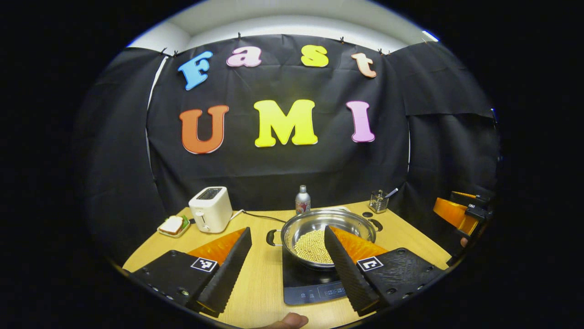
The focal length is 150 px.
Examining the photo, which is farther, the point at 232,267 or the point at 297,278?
the point at 297,278

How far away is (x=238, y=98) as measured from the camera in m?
0.687

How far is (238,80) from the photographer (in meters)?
0.663

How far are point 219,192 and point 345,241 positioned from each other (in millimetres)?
567

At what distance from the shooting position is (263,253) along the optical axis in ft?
1.257

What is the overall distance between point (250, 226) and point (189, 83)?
101.6 cm

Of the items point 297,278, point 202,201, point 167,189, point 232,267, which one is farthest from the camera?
point 167,189

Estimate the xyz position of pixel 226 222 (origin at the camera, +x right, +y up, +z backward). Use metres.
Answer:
(-0.274, -0.261, -0.530)

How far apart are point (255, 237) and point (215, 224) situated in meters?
0.164

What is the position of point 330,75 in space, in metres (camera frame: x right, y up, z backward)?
(0.240, 0.644, -0.704)

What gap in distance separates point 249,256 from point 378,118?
3.357ft

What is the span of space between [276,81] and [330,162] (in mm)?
616

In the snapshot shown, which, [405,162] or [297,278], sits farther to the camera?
[405,162]

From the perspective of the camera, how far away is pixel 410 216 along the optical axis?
27.53 inches

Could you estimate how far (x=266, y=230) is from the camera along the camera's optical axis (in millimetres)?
518

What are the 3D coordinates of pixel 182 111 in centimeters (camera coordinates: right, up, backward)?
(-65.8, 38.4, -63.5)

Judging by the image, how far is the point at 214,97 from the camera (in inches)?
26.17

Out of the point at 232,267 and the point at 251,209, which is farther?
the point at 251,209

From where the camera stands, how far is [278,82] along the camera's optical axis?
69.5 centimetres

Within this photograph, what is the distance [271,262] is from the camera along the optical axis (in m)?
0.342

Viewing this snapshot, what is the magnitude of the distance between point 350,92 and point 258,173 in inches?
30.79

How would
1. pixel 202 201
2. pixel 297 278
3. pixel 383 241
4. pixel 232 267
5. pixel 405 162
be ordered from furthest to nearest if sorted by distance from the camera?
pixel 405 162 > pixel 202 201 > pixel 383 241 > pixel 297 278 > pixel 232 267

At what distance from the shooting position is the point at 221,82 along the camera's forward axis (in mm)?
649
